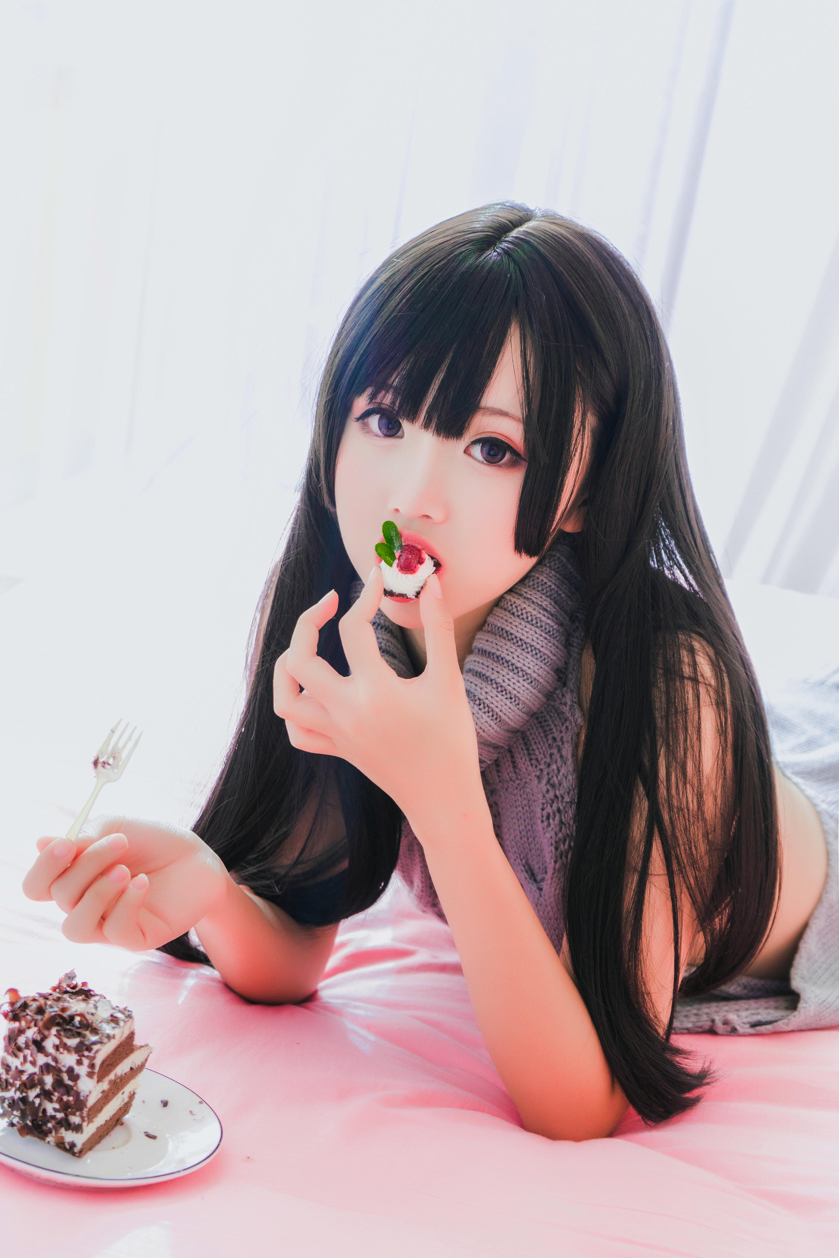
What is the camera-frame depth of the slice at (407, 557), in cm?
141.5
